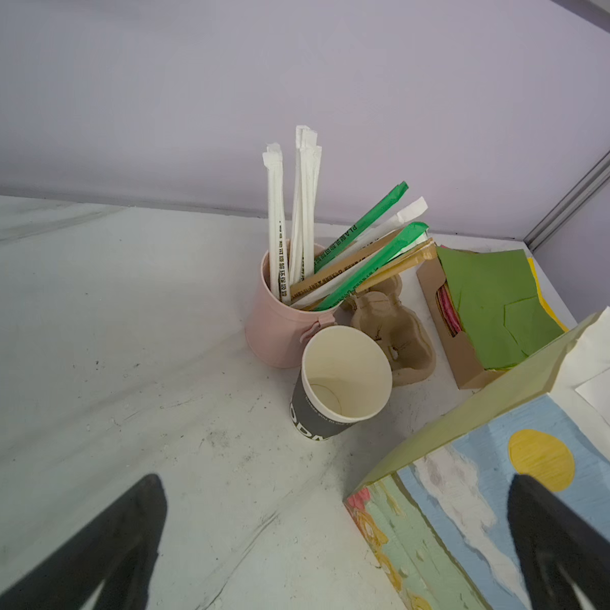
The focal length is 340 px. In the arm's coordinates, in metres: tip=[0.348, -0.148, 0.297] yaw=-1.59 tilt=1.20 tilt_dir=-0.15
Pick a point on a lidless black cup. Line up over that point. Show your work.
Lidless black cup: pixel (338, 391)
Spot straight below the gripper: (229, 581)
Error right in the picture ≈ 0.088 m
Error up in the picture ≈ 0.165 m
Picture right, in the arm's axes = (cos(yaw), sin(yaw)) = (cos(-1.59), sin(-1.59)) = (-0.019, -1.000)
Picture up, in the arm's axes = (-sin(yaw), cos(yaw)) = (1.000, -0.019)
Move = error right · picture right + error up · picture up = 0.088 · (-0.019, -1.000) + 0.165 · (1.000, -0.019) = (0.163, -0.091) m
Goal = tip + move = (0.348, -0.148) + (0.163, -0.091) = (0.511, -0.239) m
Distance to move = √(0.163² + (-0.091)²) = 0.187 m
Lined up before moving (within 0.02 m)? 0.187 ≥ 0.02, so no
